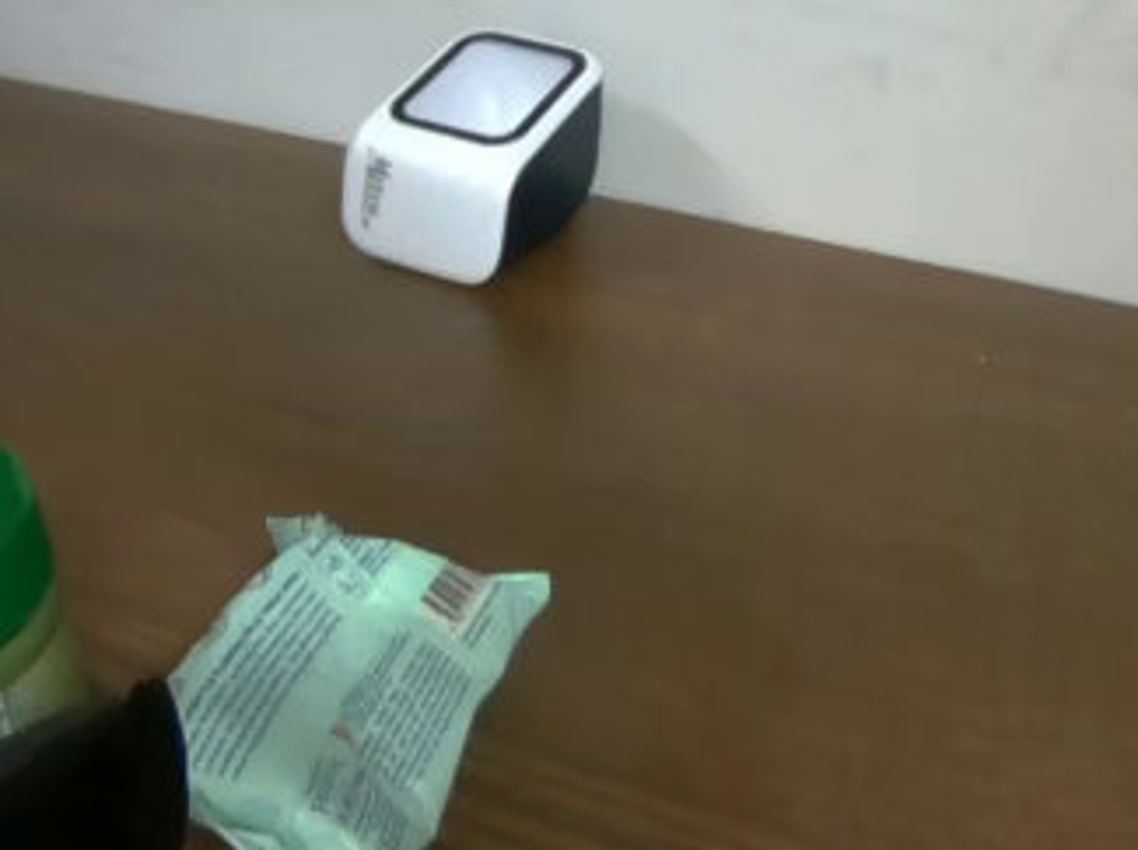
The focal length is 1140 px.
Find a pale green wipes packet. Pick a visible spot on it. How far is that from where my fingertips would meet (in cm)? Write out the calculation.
Where the fingertips would meet: at (716, 769), depth ≈ 9.5 cm
Pale green wipes packet: at (334, 676), depth ≈ 27.3 cm
Forward = object depth - fingertip depth = 27.3 - 9.5 = 17.8 cm
Right of the fingertips ≈ -9.2 cm
Down from the fingertips ≈ 4.3 cm
Distance = √(forward² + right² + down²) = √(17.8² + (-9.2)² + 4.3²) = 20.5 cm
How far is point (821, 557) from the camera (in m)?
0.393
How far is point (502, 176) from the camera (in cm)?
51.9
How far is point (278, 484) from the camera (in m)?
0.395
